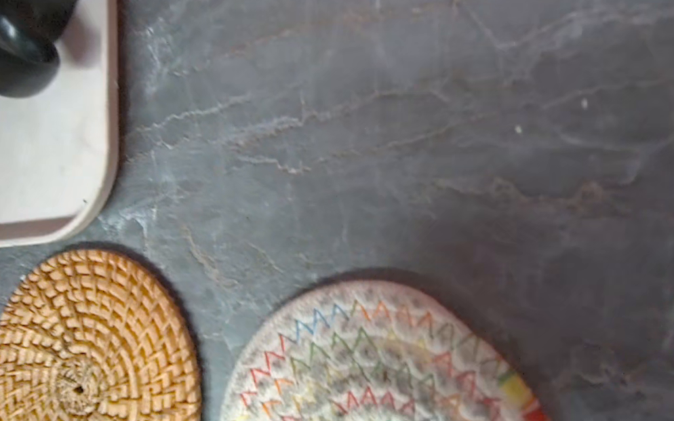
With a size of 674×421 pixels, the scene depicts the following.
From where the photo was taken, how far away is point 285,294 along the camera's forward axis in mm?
162

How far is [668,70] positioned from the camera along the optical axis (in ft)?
0.464

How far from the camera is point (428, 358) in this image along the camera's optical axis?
0.472ft

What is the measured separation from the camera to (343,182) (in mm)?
160

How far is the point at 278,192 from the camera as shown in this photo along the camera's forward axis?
16.5 centimetres

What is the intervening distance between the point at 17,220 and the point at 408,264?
17.0 cm

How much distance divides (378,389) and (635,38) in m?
0.121

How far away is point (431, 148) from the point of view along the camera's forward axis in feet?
0.505

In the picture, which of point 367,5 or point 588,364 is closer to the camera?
point 588,364

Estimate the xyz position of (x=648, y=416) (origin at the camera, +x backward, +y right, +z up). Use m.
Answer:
(-0.136, 0.081, -0.051)

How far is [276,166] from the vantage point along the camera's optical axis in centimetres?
16.5

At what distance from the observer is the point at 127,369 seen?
0.169m

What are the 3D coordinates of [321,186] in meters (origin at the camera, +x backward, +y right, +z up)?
(-0.161, -0.006, 0.008)

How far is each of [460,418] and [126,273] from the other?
0.126 metres

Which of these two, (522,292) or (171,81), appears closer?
(522,292)

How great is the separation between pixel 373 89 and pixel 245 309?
0.282ft

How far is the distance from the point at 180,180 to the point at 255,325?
0.060 m

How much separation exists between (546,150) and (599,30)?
35mm

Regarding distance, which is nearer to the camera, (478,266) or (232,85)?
(478,266)

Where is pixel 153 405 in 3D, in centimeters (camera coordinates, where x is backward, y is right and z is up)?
(-16.5, -6.9, -6.9)

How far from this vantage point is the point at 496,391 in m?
0.139
